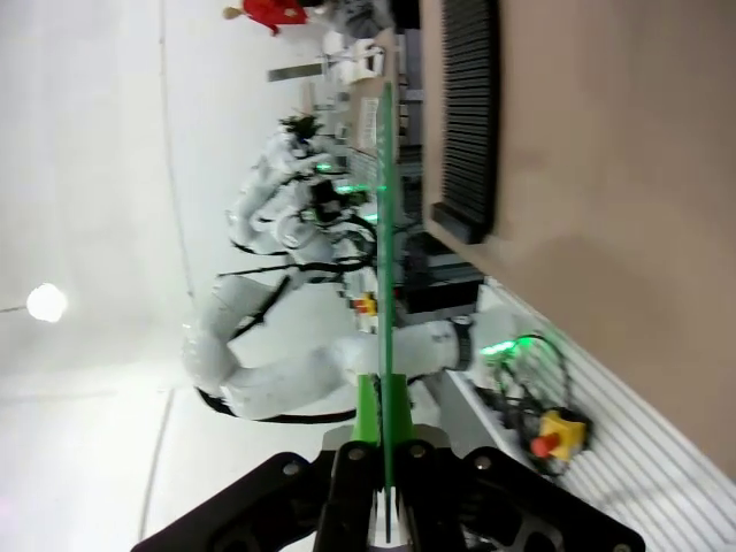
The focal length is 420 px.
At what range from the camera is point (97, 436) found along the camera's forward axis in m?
3.164

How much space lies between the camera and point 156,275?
488.6 centimetres

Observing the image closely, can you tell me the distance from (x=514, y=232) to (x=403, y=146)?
1344 mm

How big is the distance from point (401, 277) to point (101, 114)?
13.421 ft

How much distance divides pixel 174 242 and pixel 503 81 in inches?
197.14

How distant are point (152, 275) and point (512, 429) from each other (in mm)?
5090

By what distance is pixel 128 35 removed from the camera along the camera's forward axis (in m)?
3.392

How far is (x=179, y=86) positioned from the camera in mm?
3924

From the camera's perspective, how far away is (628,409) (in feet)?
1.820

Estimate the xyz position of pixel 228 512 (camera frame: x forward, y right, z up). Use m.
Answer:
(0.085, -0.034, -0.055)

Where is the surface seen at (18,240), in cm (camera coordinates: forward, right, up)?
(388.8, -447.8, 54.8)

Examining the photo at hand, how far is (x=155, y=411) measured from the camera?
11.823 feet

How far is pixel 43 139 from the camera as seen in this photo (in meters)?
3.528

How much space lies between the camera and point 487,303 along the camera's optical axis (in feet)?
3.218

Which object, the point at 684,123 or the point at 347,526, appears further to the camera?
the point at 684,123

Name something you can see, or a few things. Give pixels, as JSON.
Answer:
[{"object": "PCB", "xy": [388, 230]}]

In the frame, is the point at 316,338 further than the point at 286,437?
Yes

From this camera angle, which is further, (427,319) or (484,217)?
(427,319)
